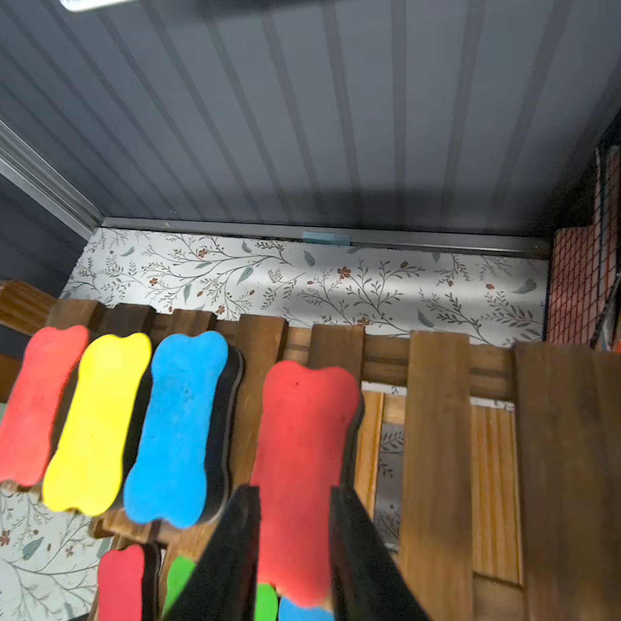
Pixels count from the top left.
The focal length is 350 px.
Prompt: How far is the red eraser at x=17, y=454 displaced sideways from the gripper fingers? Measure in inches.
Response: Left: 5.0 inches

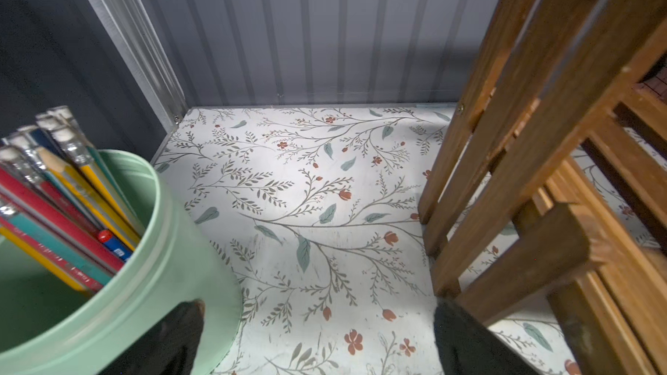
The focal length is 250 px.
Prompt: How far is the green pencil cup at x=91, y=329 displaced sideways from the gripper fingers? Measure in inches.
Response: Left: 3.6 inches

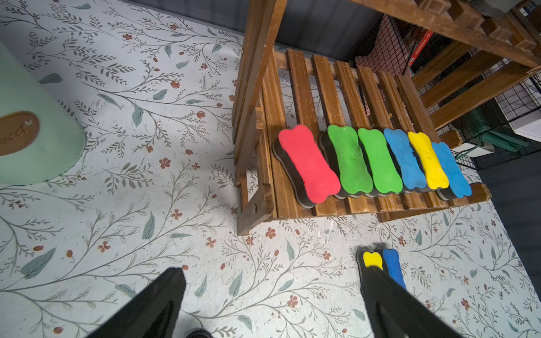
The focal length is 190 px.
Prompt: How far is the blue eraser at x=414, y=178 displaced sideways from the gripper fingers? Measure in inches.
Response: Right: 6.1 inches

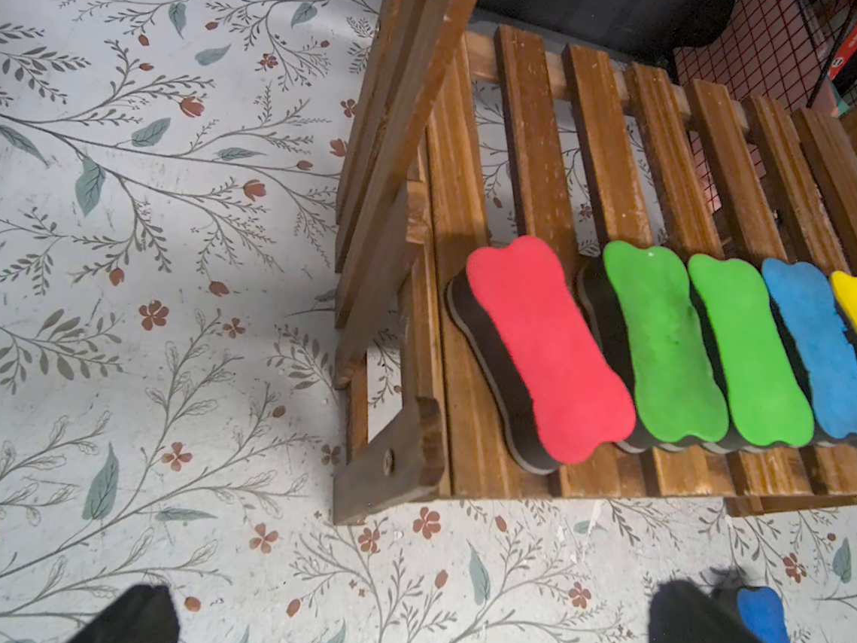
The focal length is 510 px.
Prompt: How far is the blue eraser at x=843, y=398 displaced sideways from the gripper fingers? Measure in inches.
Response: Right: 6.5 inches

